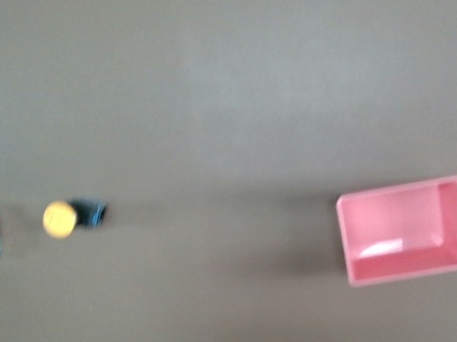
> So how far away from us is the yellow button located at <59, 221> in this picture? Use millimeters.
487 mm.
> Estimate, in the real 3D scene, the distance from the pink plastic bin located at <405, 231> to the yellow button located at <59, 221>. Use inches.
17.0 in.
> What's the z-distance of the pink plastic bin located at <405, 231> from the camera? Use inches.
21.5 in.
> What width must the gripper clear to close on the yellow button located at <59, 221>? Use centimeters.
3.8 cm.
